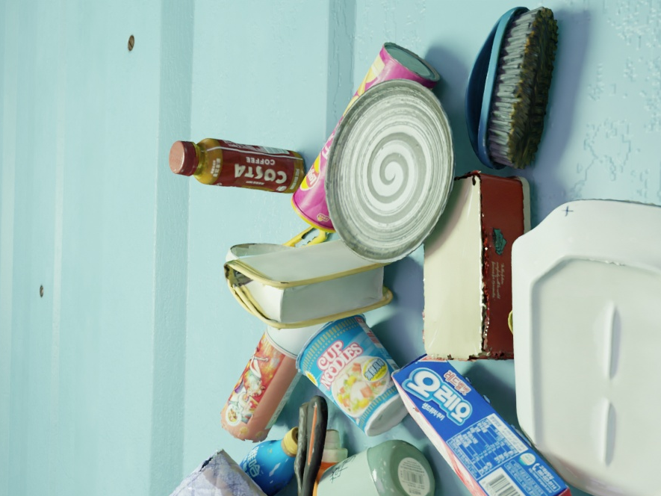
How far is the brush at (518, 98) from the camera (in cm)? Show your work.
Opposite edges: (523, 7), (496, 169)
Actual size across the line of sight ≈ 15.0 cm
Size in pixels = √((523 - 496)² + (169 - 7)²) = 164 px
Focal length ≈ 690 px
Distance = focal length · actual size / size in pixels = 690 · 15.0 / 164 = 63.1 cm
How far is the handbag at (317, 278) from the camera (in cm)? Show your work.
Opposite edges: (227, 282), (384, 275)
Actual size across the line of sight ≈ 17.7 cm
Size in pixels = √((384 - 227)² + (282 - 275)²) = 157 px
Distance = focal length · actual size / size in pixels = 690 · 17.7 / 157 = 77.8 cm
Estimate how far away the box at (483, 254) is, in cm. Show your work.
Opposite edges: (485, 173), (460, 361)
Actual size across the line of sight ≈ 17.4 cm
Size in pixels = √((485 - 460)² + (361 - 173)²) = 190 px
Distance = focal length · actual size / size in pixels = 690 · 17.4 / 190 = 63.2 cm
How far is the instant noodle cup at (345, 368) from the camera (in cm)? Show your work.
Opposite edges: (317, 332), (407, 415)
Actual size across the line of sight ≈ 13.3 cm
Size in pixels = √((407 - 317)² + (415 - 332)²) = 122 px
Distance = focal length · actual size / size in pixels = 690 · 13.3 / 122 = 75.2 cm
